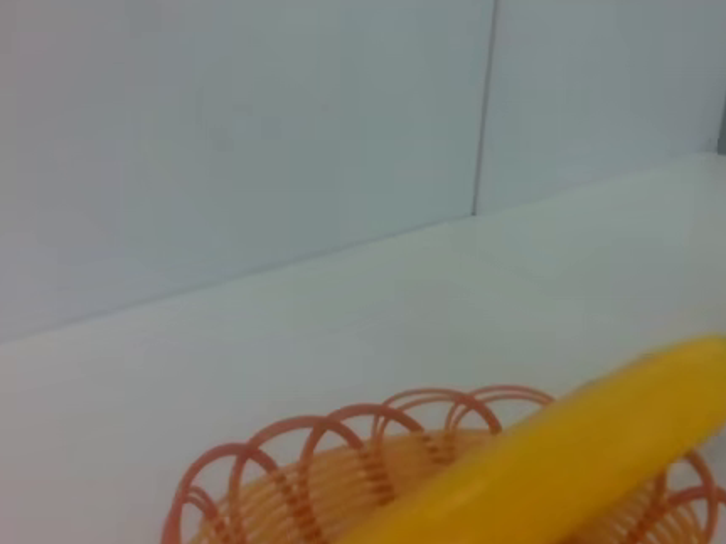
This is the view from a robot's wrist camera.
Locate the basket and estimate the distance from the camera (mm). (x=253, y=494), 305 mm
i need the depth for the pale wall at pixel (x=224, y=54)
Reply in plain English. The distance from the camera to the pale wall at pixel (x=224, y=54) is 523 mm.
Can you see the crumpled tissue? no
